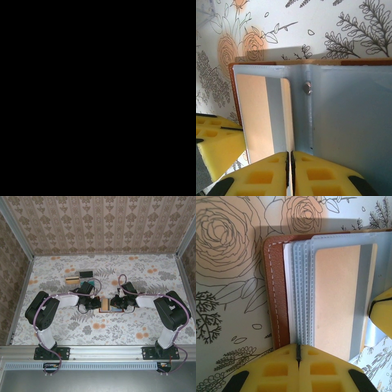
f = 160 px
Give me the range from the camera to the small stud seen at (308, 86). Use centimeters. Estimated at 8 cm.
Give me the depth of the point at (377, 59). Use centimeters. Looks like 6 cm.
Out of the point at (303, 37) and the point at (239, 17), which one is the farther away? The point at (239, 17) is the more distant one.
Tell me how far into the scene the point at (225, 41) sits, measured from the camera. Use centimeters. Depth: 14 cm.
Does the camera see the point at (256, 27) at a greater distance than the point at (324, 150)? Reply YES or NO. YES
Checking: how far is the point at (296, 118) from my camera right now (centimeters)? Roughly 9 cm from the viewpoint.
